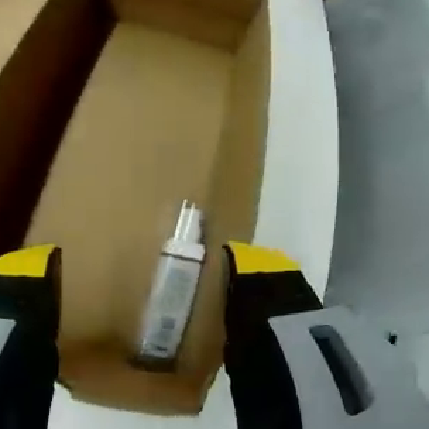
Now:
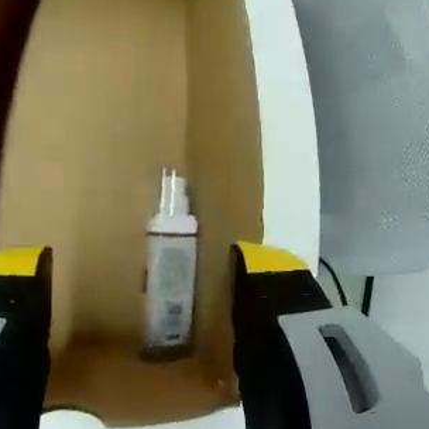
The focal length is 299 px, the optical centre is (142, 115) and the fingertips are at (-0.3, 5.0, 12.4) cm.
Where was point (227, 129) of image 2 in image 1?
[241, 171]
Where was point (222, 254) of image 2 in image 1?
[219, 277]
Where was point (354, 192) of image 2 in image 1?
[373, 252]
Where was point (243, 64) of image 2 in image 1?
[262, 121]
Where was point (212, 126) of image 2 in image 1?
[231, 169]
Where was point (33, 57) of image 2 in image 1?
[92, 89]
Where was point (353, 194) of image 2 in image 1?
[372, 253]
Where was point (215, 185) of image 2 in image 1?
[224, 219]
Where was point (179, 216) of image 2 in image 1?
[190, 243]
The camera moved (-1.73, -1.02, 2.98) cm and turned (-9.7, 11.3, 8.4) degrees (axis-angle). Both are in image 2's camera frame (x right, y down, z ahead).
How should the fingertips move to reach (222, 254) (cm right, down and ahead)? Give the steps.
Match in image 1: (219, 277)
Lens distortion: too large to triangulate
Estimated depth ≈ 13.5 cm
Right of the camera ≈ 4.0 cm
Down from the camera ≈ 7.0 cm
From the fingertips = (right, down, depth) − fingertips = (4.0, 7.0, 13.5) − (-0.3, 5.0, 12.4) = (4.3, 2.0, 1.1) cm
Between the fingers? no
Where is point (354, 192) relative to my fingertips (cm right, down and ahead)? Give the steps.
Match in image 1: (373, 252)
Lens distortion: too large to triangulate
Estimated depth ≈ 21.7 cm
Right of the camera ≈ 19.6 cm
Down from the camera ≈ 7.1 cm
From the fingertips = (right, down, depth) − fingertips = (19.6, 7.1, 21.7) − (-0.3, 5.0, 12.4) = (19.9, 2.1, 9.3) cm
Between the fingers? no
